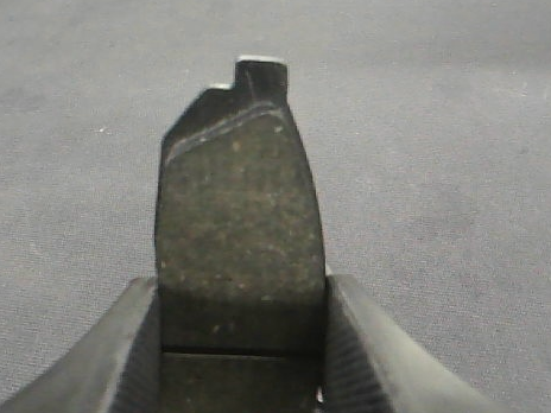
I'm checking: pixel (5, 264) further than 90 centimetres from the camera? no
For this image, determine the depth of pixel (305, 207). 11.6 centimetres
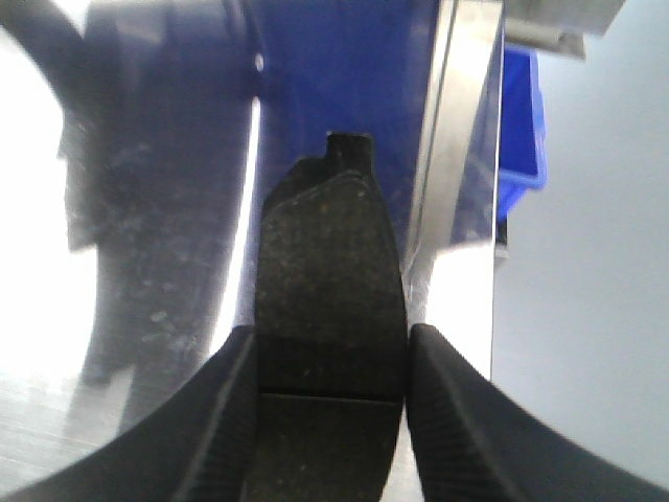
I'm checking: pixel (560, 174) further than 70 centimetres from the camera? yes
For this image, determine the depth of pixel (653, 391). 113.3 centimetres
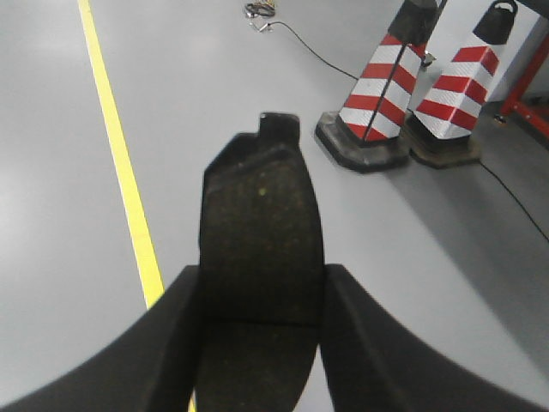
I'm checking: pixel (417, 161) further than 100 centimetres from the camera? yes
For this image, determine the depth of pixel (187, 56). 221.4 centimetres
